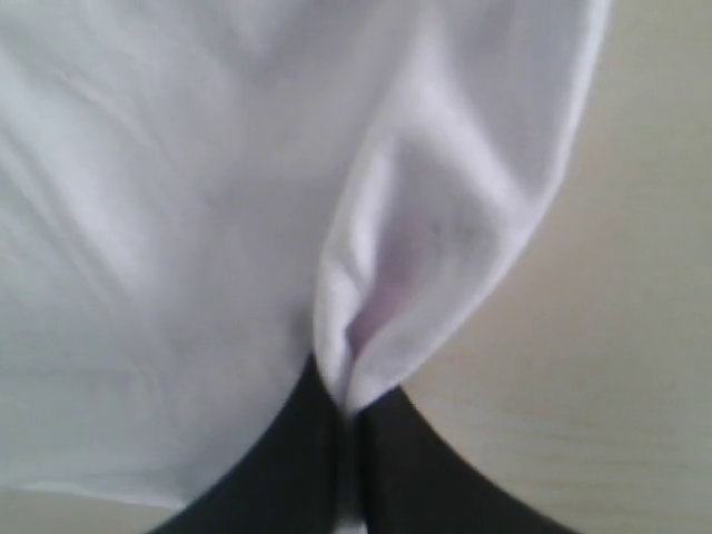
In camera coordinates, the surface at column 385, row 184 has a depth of 10.0 cm.
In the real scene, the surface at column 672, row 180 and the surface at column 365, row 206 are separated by 5.1 cm, point to point.
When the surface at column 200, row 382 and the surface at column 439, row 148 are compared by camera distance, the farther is the surface at column 200, row 382.
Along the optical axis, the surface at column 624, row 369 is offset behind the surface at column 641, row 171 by 2.2 cm.
